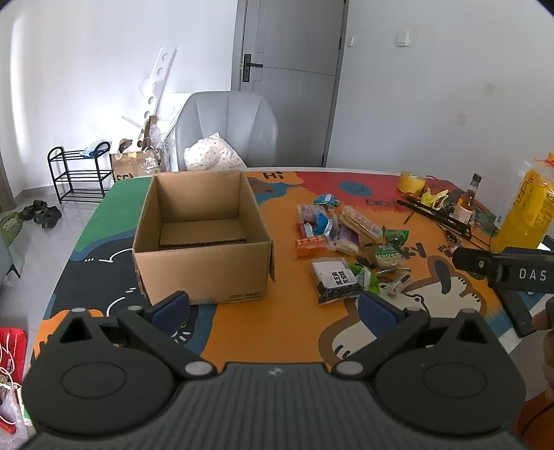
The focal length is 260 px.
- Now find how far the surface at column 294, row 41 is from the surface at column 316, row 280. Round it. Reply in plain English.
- The distance from the surface at column 316, row 280 to the surface at column 294, row 41 is 7 ft.
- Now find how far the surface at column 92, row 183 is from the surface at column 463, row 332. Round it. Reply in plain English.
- The distance from the surface at column 463, row 332 to the surface at column 92, row 183 is 8 ft.
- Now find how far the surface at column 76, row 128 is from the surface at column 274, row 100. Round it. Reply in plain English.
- The distance from the surface at column 274, row 100 to the surface at column 76, row 128 is 6 ft.
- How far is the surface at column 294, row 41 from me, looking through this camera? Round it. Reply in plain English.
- The surface at column 294, row 41 has a depth from the camera of 5 ft.
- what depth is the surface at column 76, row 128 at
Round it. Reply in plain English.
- The distance from the camera to the surface at column 76, row 128 is 5 ft.
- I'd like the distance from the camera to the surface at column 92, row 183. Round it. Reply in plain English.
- By my estimate, the surface at column 92, row 183 is 6 ft from the camera.
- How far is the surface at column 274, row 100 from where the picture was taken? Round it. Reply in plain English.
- The picture puts the surface at column 274, row 100 at a depth of 6 ft.
